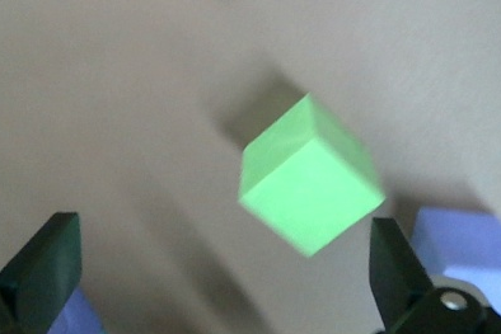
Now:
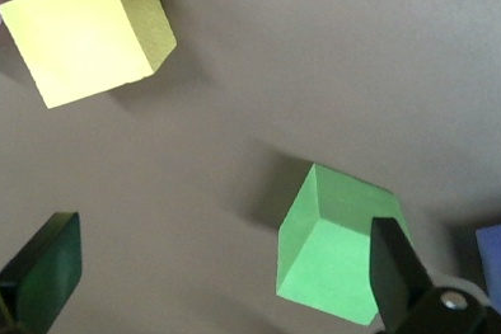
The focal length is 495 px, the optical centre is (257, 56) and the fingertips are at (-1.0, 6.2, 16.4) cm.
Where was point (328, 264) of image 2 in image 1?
[299, 186]
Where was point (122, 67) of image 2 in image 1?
out of view
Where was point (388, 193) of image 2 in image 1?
[362, 145]
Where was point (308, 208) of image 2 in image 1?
[295, 130]
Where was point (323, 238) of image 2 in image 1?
[307, 159]
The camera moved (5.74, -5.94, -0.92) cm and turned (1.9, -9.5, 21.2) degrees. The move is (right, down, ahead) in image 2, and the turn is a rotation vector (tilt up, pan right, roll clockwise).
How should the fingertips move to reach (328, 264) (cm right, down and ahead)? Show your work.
Same point in image 1: (299, 186)
Lens distortion: small
Corrected for the turn = (299, 186) rotated by (-1.9, 9.5, -21.2) degrees = (433, 168)
Disparity in x = 433 - 328 = 105 px
Pixels from centre = 433 - 257 = 176 px
Depth = (focal length × move right - pixels from centre × move ahead) / disparity = (495 × 5.74 - 176 × (-0.92)) / 105 = (2841.3 - (-161.92)) / 105 = 3003.22 / 105 = 28.6 cm
Right of the camera = (x - centre x) × depth / focal length = (328 - 257) × 28.6 / 495 = 4.1 cm
Down from the camera = (y - centre y) × depth / focal length = (264 - 56) × 28.6 / 495 = 12.0 cm
Offset = (right, down, depth) - fingertips = (4.1, 12.0, 28.6) - (-1.0, 6.2, 16.4) = (5.1, 5.8, 12.2) cm
Between the fingers? no
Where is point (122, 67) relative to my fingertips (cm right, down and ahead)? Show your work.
Same point in image 1: out of view, so can't triangulate
Depth by eye ≈ 25.5 cm
Right of the camera = (x - centre x) × depth / focal length = (122 - 257) × 25.5 / 495 = -7.0 cm
Down from the camera = (y - centre y) × depth / focal length = (67 - 56) × 25.5 / 495 = 0.6 cm
Offset = (right, down, depth) - fingertips = (-7.0, 0.6, 25.5) - (-1.0, 6.2, 16.4) = (-6.0, -5.6, 9.1) cm
Between the fingers? no
